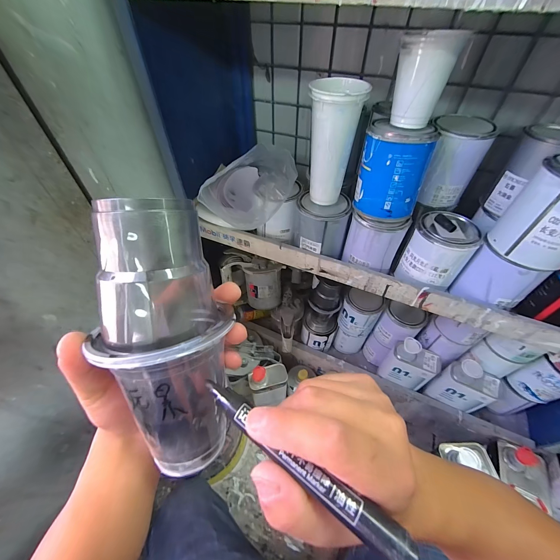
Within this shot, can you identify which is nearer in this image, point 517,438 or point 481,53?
point 481,53

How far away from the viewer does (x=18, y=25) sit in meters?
0.275

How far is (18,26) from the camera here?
27.6 cm

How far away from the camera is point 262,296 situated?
0.748m

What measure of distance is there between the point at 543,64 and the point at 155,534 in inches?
42.68

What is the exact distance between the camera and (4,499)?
44.5cm

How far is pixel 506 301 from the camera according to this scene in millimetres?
440

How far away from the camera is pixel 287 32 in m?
0.511

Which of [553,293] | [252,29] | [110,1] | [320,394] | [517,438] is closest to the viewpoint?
[320,394]

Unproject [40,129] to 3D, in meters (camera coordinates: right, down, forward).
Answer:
(-0.303, -0.191, 0.323)

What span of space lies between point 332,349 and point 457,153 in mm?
657

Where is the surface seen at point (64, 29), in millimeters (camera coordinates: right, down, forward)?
(-263, -306, 311)

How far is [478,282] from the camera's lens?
45.5 centimetres

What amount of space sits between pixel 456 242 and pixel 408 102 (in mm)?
229

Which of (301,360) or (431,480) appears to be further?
(301,360)

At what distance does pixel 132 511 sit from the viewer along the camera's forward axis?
0.226 meters

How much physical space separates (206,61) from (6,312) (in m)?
0.593

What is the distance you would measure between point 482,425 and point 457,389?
147mm

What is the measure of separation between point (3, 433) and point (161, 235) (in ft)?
1.723

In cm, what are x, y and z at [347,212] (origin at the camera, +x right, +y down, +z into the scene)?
(12.8, -12.9, 48.4)

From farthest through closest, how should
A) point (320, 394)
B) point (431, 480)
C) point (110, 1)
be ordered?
point (110, 1), point (431, 480), point (320, 394)

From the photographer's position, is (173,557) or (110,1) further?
(173,557)

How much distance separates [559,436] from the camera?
0.635 meters
